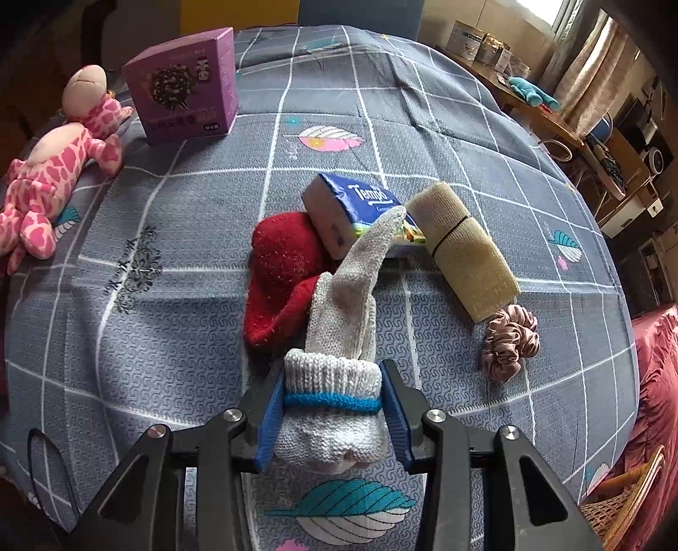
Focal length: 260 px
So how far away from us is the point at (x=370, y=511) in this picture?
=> 11.2 centimeters.
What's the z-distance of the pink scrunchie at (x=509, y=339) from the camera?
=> 14.0 centimeters.
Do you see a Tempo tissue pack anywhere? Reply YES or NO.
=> YES.
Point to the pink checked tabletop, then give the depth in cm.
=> Not found.
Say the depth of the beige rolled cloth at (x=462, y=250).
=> 16.2 centimeters.
